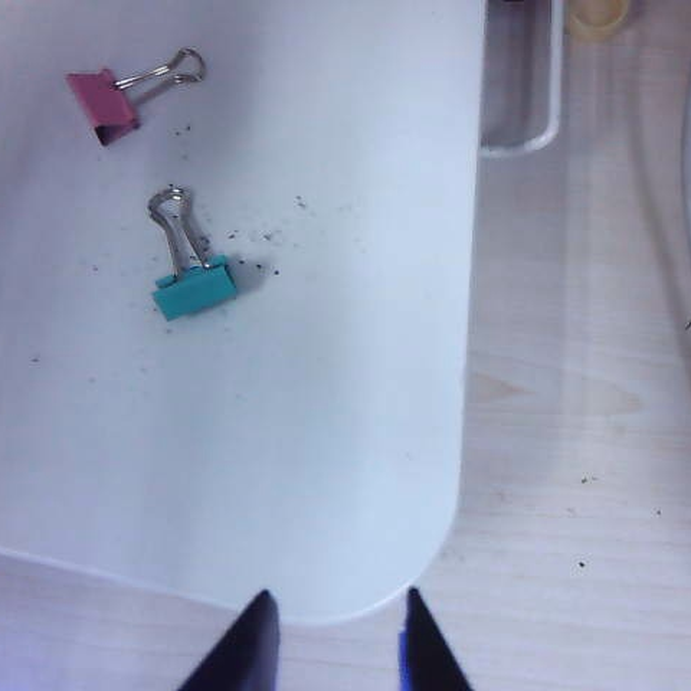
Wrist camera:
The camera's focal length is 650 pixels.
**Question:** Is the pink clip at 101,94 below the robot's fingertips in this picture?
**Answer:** no

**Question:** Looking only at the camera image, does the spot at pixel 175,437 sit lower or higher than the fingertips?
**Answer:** higher

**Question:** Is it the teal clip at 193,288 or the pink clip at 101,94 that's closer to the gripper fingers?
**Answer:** the teal clip

